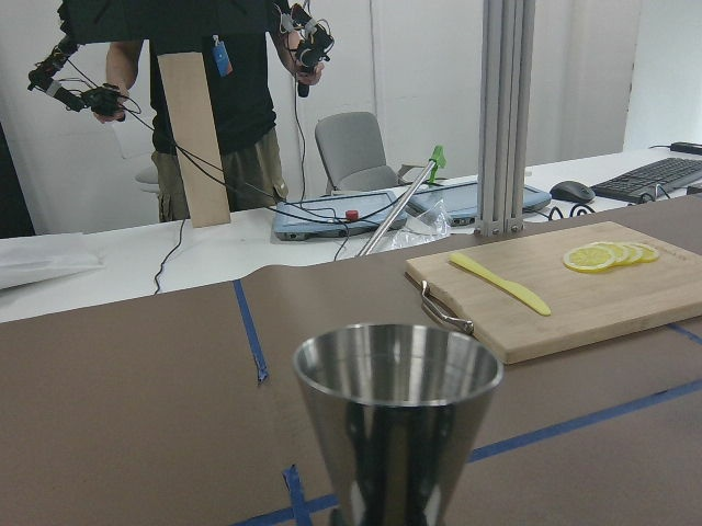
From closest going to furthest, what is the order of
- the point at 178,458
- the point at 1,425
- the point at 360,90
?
1. the point at 178,458
2. the point at 1,425
3. the point at 360,90

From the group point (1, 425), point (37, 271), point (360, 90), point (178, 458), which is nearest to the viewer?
point (178, 458)

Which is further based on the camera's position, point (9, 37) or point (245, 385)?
point (9, 37)

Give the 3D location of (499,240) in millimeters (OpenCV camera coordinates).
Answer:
(214, -37, 739)

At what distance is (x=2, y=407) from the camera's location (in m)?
0.47

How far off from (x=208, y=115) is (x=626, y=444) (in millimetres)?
1077

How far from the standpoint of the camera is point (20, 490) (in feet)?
1.22

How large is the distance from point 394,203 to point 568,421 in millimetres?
841

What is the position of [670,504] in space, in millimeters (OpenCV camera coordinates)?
(201, 151, 320)

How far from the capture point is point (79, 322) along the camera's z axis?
1.983 feet

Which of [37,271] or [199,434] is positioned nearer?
[199,434]

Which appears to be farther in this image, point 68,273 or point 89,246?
point 89,246

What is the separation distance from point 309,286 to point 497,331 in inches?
10.03

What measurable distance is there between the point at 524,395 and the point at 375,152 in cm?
194.1

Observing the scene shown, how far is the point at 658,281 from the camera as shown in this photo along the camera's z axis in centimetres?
56.5

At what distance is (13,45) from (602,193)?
2248mm

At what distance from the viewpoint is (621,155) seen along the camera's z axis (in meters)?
1.66

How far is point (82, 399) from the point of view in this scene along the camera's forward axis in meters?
0.47

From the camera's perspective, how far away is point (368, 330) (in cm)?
22.9

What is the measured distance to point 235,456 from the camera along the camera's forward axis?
1.273 feet

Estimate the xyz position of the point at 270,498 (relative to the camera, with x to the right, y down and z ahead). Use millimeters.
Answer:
(-56, 159, 349)

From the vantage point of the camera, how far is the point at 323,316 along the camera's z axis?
0.58 metres

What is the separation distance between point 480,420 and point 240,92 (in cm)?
143.9
